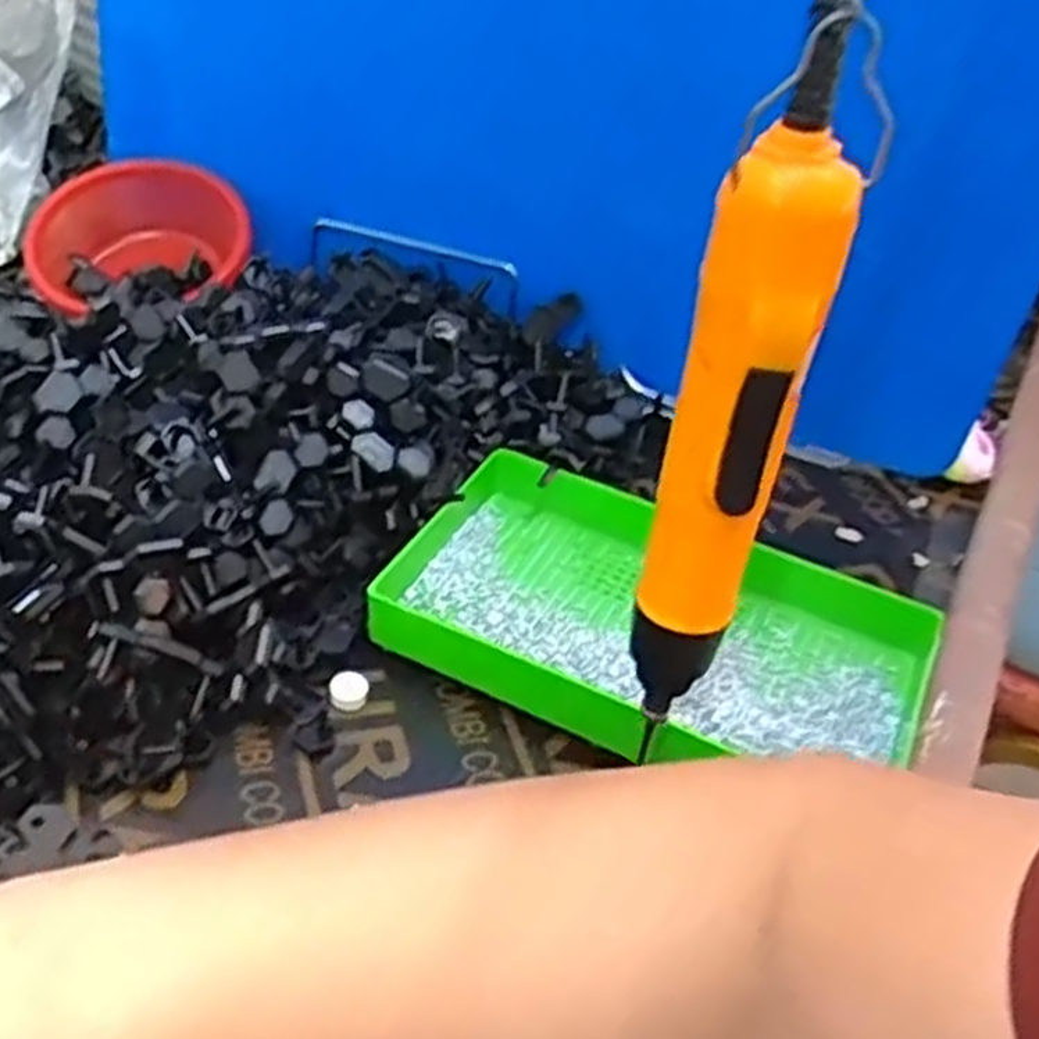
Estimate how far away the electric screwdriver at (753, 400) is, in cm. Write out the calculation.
Opposite edges: (830, 134), (641, 758)
Real span parallel to the image plane: about 19.8 cm
Apparent span = sqrt((830 - 641)^2 + (758 - 134)^2) = 652 px
Focal length: about 1110 px
Depth = focal length * real span / apparent span = 1110 * 19.8 / 652 = 33.7 cm
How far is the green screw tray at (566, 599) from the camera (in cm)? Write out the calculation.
Opposite edges: (405, 545), (918, 738)
Real span parallel to the image plane: about 26.9 cm
Apparent span = sqrt((918 - 405)^2 + (738 - 545)^2) = 548 px
Depth = focal length * real span / apparent span = 1110 * 26.9 / 548 = 54.5 cm
